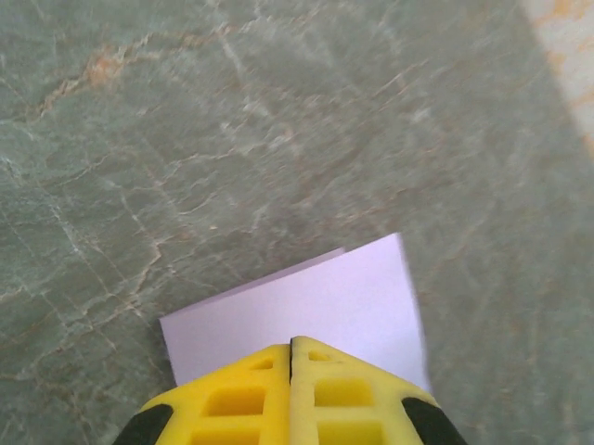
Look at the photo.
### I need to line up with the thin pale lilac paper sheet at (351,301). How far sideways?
Right by 2.5 cm.

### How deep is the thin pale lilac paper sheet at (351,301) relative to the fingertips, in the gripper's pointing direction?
Approx. 7.0 cm.

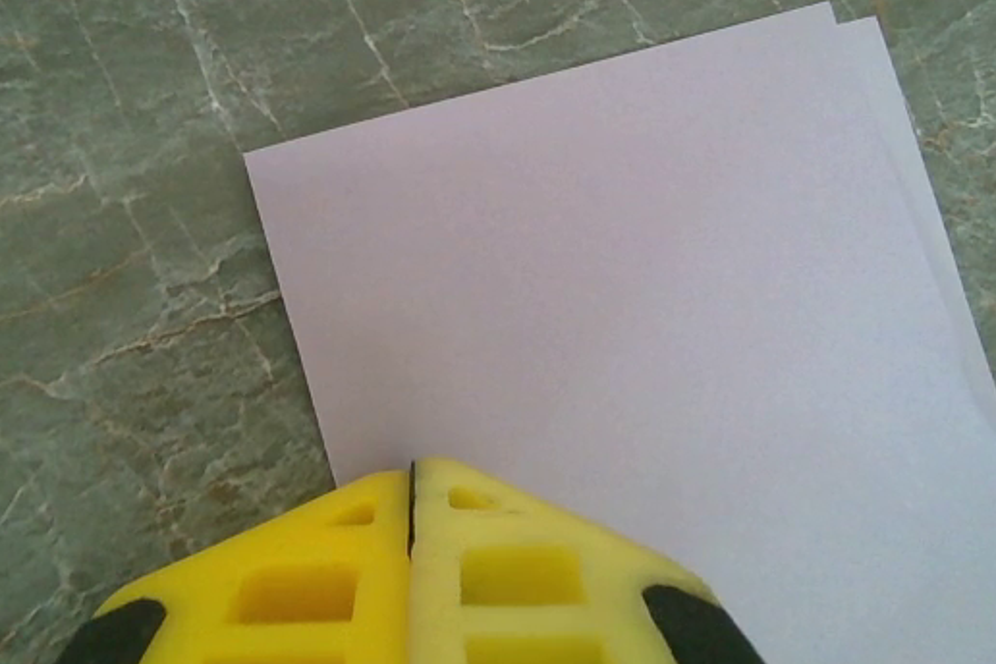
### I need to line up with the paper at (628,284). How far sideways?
Right by 2.8 cm.

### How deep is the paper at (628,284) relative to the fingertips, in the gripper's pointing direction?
Approx. 2.2 cm.

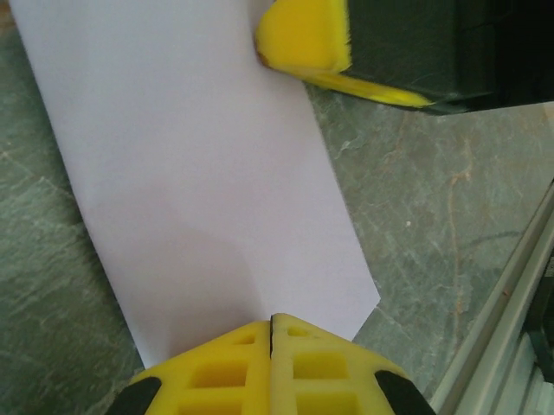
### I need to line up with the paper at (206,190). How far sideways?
Left by 2.1 cm.

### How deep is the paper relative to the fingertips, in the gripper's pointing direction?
Approx. 2.5 cm.

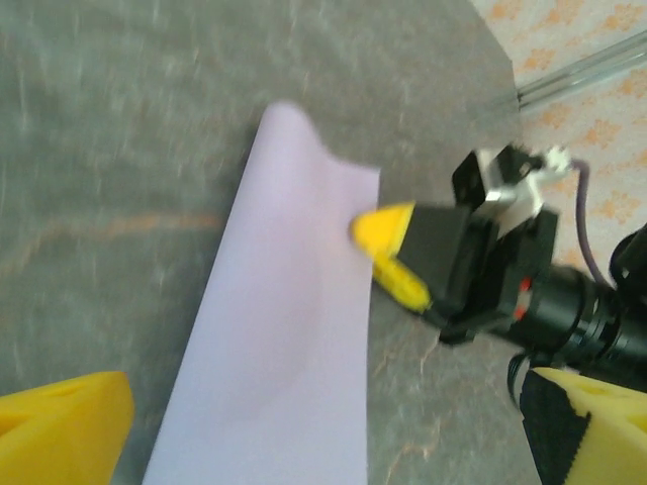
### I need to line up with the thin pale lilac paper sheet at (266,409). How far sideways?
Left by 2.6 cm.

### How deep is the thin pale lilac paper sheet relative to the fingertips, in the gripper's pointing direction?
Approx. 5.8 cm.

